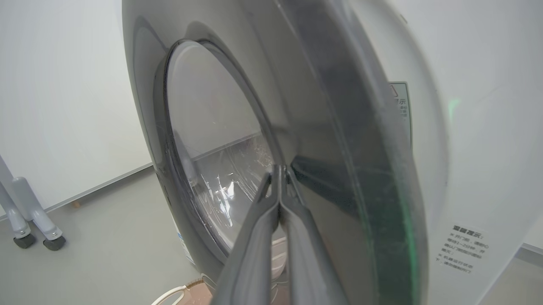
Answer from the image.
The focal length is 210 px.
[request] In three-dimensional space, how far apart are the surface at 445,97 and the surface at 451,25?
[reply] 1.8 inches
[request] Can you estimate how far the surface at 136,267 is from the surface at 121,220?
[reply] 11.2 inches
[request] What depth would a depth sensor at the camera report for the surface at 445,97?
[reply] 5.7 inches
